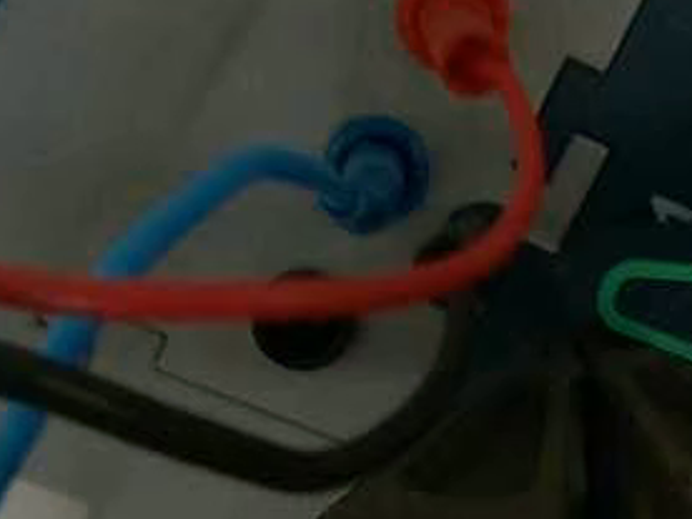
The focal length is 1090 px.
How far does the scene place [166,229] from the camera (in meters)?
0.142

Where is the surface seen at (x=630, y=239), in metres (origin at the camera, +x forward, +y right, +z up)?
(0.141, 0.038, 0.003)

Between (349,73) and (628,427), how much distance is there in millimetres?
58

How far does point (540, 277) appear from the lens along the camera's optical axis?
144mm

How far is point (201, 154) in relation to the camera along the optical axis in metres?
0.142

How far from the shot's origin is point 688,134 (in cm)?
13.6

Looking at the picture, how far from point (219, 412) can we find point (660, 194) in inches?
2.62

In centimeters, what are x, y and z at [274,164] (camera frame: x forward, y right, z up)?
(13.9, -0.8, 1.2)

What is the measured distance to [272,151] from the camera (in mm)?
140

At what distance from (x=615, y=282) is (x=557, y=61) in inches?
1.13

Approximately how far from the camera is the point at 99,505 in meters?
0.162

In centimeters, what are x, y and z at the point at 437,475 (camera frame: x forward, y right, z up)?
(9.3, 0.8, -1.8)

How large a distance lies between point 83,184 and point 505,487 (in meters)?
0.076

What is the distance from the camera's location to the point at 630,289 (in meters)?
0.127

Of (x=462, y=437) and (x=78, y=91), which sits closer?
(x=462, y=437)

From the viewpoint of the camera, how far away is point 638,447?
101 mm

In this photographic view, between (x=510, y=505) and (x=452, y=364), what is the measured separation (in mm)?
55

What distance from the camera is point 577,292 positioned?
0.144m
